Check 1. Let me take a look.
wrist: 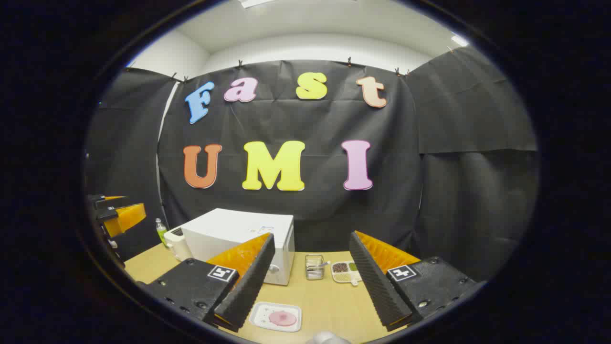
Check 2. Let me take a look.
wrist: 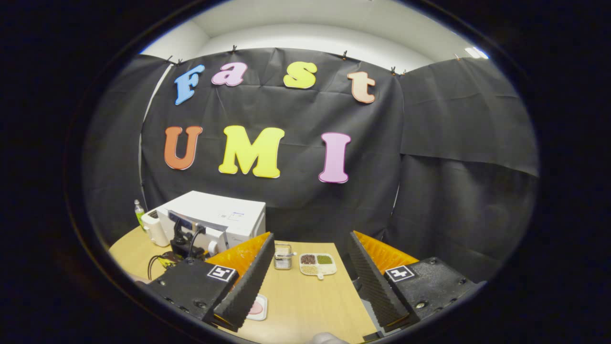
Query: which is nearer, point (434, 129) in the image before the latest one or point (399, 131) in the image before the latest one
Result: Point (434, 129) in the image before the latest one
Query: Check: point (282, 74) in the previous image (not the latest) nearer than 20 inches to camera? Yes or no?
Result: No
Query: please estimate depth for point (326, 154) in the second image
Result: 32 inches
